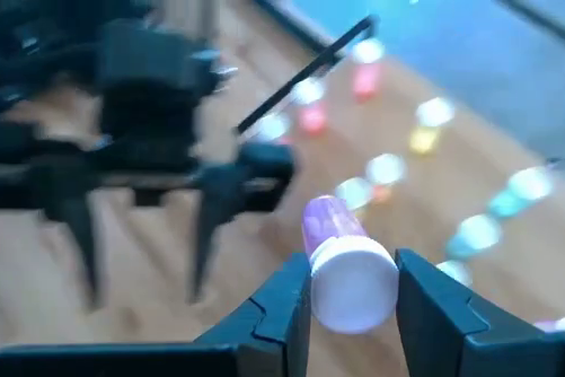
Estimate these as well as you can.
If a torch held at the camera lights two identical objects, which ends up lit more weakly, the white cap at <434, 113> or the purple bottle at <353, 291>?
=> The white cap
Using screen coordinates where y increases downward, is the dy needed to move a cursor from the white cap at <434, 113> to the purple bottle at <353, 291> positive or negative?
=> Positive
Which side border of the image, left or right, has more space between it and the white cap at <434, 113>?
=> Left
